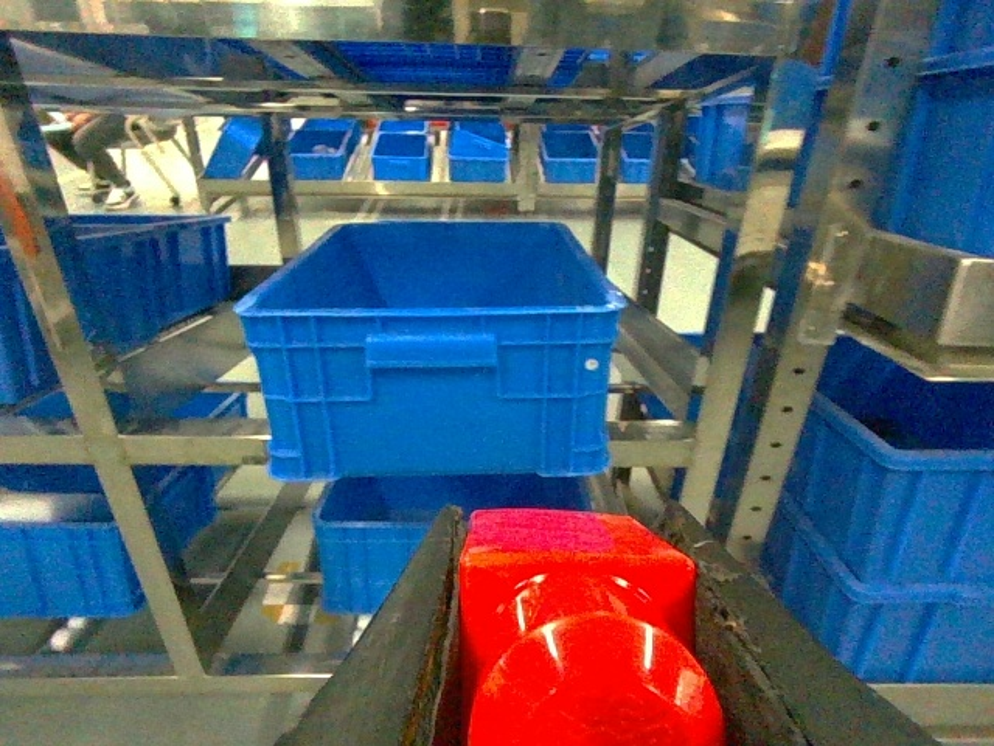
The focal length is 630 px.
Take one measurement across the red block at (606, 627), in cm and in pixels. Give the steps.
Physical size ~ 3.0 cm
Endpoints: (462, 627), (693, 627)
Size in the image = 693 - 462 = 231 px
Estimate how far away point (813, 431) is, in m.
0.801
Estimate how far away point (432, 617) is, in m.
0.070
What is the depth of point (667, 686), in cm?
6.4
